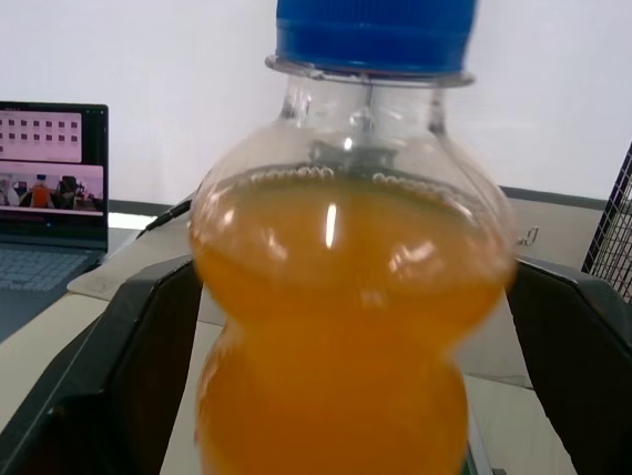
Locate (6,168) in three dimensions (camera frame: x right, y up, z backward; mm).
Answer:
(-484, 108, -681)

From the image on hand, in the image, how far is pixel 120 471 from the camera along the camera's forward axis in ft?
0.207

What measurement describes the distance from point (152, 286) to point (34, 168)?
2.422 feet

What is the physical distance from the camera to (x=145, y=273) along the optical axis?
82 mm

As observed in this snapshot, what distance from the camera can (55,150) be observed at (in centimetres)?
67.4

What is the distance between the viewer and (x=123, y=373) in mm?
60

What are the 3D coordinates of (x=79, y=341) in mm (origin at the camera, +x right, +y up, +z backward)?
(-35, -15, -64)

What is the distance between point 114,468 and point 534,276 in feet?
0.255

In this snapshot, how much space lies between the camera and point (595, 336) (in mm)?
68

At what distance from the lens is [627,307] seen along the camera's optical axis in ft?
0.223

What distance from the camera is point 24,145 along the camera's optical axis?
67.6cm

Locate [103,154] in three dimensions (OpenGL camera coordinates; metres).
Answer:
(-0.325, 0.127, -0.671)

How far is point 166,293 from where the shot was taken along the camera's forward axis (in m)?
0.075

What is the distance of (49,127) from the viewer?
67.1cm
